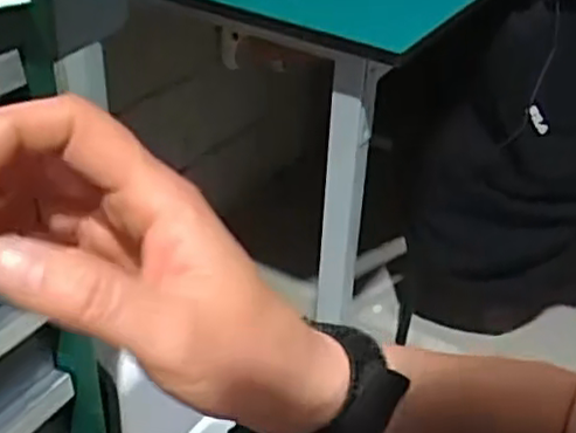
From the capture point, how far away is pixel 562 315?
151.8cm

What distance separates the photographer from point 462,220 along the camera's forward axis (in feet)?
4.27

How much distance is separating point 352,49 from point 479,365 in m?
0.56

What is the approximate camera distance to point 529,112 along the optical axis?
109.6 centimetres

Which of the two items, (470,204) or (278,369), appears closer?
(278,369)

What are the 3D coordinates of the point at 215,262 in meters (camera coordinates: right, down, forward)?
(-0.023, 0.015, 0.251)

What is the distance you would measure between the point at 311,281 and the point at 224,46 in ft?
1.78

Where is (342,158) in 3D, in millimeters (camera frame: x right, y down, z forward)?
(82, -87, 1164)

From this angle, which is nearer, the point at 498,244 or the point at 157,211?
the point at 157,211

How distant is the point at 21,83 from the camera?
58.9cm

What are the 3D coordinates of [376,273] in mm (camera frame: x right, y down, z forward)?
(186, 119, 1621)

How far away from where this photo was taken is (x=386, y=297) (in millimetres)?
1590

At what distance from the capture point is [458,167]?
130.2 cm

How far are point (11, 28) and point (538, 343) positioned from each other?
123.4cm

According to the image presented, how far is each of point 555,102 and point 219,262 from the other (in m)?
0.95

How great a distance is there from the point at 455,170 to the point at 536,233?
187 mm

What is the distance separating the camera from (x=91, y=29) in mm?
728

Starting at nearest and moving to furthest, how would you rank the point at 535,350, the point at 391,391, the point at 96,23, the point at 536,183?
the point at 391,391
the point at 96,23
the point at 536,183
the point at 535,350

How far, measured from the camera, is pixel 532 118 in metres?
1.10

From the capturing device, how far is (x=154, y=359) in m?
0.23

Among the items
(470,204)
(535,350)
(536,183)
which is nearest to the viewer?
(536,183)

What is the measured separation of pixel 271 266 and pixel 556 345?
595 millimetres

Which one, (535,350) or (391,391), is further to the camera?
(535,350)
